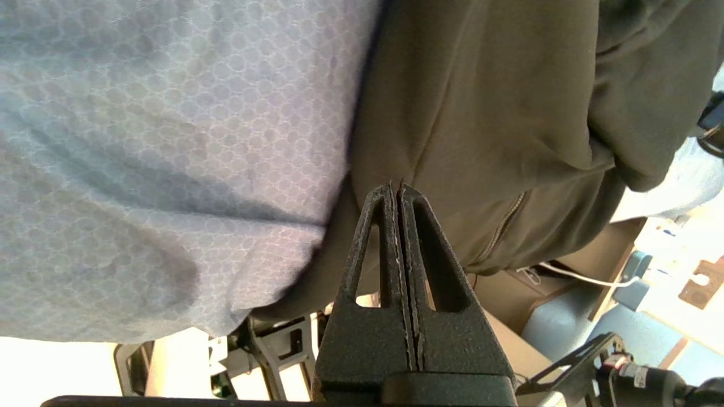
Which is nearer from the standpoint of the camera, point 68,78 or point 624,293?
point 68,78

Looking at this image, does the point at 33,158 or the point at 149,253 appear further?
the point at 149,253

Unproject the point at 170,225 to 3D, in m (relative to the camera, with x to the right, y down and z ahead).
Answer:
(-0.082, 0.007, 0.156)

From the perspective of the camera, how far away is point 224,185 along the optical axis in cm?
18.0

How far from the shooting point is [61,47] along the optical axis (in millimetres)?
129

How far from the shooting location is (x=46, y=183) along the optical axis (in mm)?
147

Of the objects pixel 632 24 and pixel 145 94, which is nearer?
pixel 145 94

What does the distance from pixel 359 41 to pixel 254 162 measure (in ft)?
0.268

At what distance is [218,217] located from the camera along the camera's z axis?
17.5cm

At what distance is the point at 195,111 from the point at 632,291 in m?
1.615

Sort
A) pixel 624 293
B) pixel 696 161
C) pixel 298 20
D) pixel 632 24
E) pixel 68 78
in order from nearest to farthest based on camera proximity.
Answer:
1. pixel 68 78
2. pixel 298 20
3. pixel 632 24
4. pixel 696 161
5. pixel 624 293

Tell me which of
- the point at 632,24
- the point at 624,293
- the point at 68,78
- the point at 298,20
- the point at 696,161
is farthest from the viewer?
the point at 624,293

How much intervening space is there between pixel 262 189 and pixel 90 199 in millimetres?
74

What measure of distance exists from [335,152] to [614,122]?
0.226 meters

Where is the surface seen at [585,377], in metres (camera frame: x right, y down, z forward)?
(0.332, 0.253, 0.544)

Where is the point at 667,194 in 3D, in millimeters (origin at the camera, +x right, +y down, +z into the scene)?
(742, -35, 886)

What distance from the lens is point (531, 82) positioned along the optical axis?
22.2cm

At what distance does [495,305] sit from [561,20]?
1.545 meters

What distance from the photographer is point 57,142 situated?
139 millimetres

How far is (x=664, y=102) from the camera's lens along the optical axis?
0.296 metres

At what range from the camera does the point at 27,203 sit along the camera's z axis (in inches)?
5.86

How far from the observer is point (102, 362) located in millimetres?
606

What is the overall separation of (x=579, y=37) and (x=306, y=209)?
0.182m
